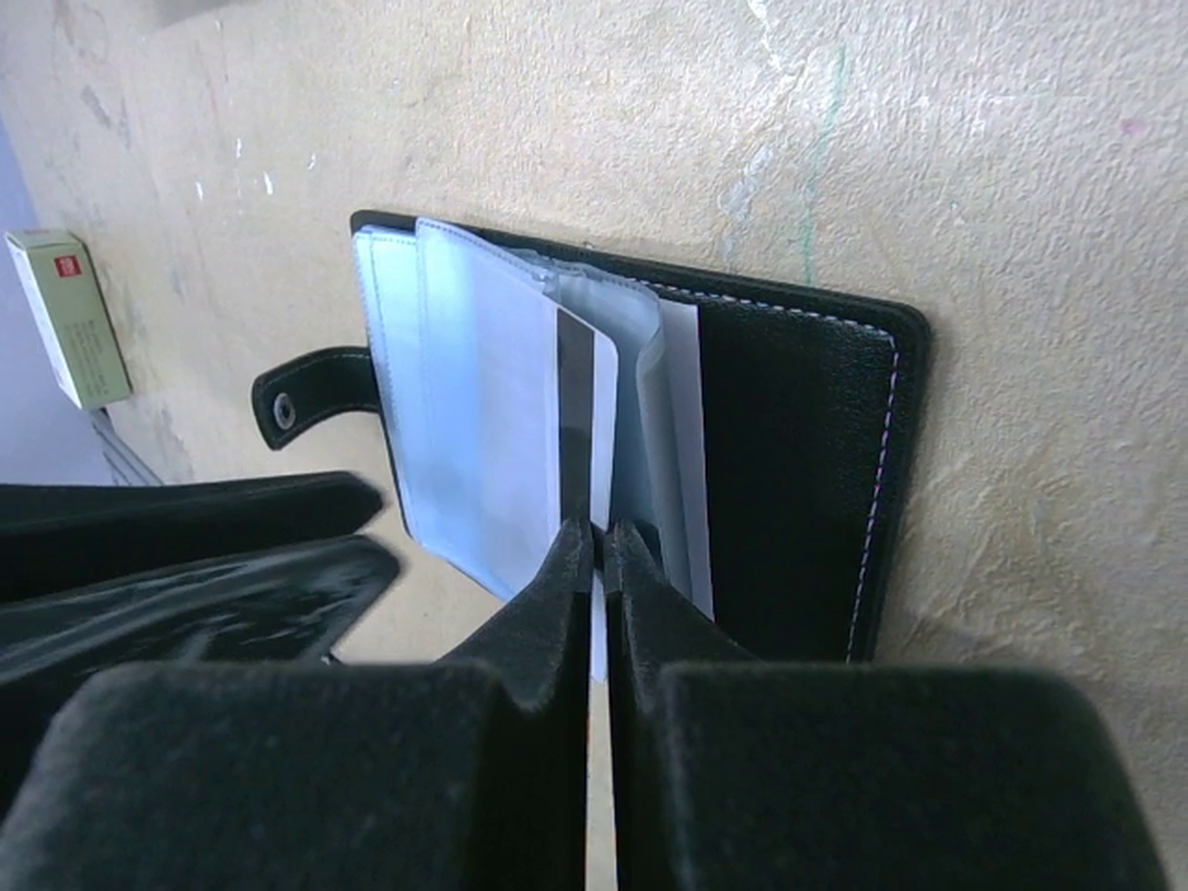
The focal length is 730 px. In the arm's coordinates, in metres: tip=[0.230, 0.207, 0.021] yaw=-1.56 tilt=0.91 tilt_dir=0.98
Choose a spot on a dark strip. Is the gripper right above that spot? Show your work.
Dark strip: pixel (576, 338)
Spot straight below the gripper: (641, 512)
Offset right in the image ≈ -0.005 m
Offset up in the image ≈ 0.040 m
Image right, in the arm's axes = (cos(yaw), sin(yaw)) = (cos(-1.56), sin(-1.56)) = (0.011, -1.000)
Image up, in the arm's axes = (-sin(yaw), cos(yaw)) = (1.000, 0.011)
Move = offset right * image right + offset up * image up = -0.005 * (0.011, -1.000) + 0.040 * (1.000, 0.011) = (0.040, 0.005) m
Target = tip + move = (0.230, 0.207) + (0.040, 0.005) = (0.270, 0.212) m
Length of the move = sqrt(0.040^2 + 0.005^2) = 0.040 m
Lined up (within 0.02 m)? 0.040 >= 0.02, so no
